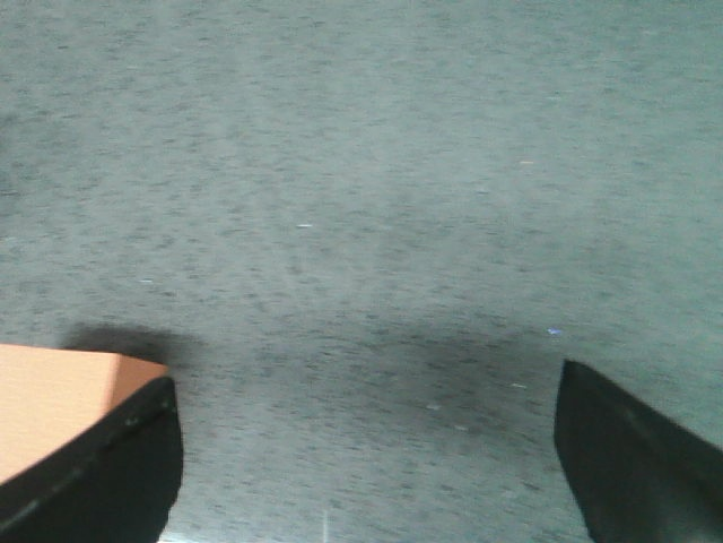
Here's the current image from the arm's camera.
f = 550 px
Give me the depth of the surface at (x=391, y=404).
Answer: 28.6 centimetres.
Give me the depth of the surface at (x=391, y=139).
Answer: 33.1 centimetres.
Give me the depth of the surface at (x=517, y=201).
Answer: 32.0 centimetres.
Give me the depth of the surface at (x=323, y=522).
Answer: 27.0 centimetres.
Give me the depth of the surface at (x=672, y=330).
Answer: 30.2 centimetres.
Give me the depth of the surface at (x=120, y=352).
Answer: 29.6 centimetres.
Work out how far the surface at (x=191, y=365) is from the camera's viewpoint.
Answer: 29.2 centimetres.
